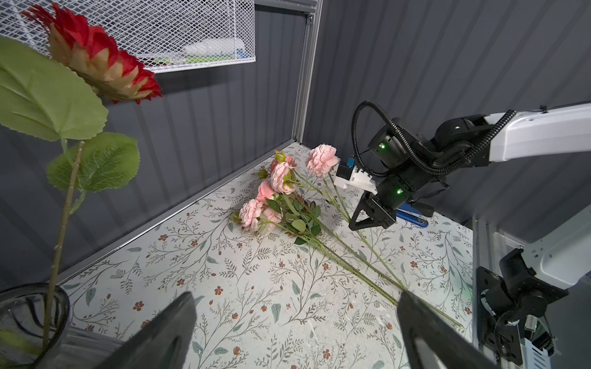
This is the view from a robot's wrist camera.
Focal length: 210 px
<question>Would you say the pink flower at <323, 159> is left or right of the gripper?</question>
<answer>right</answer>
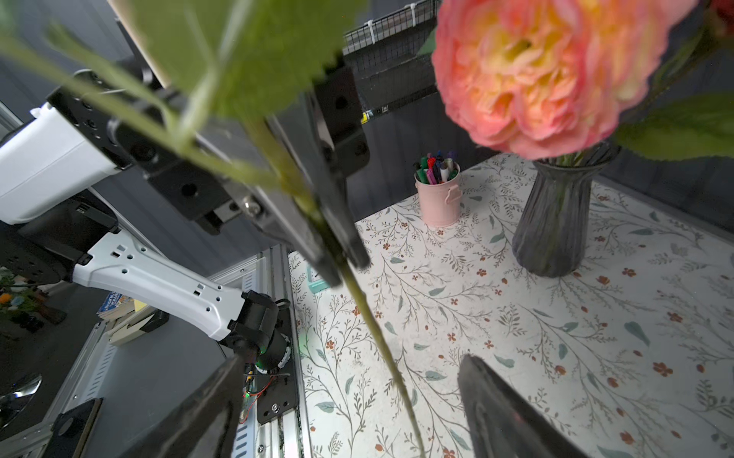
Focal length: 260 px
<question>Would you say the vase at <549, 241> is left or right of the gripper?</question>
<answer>right</answer>
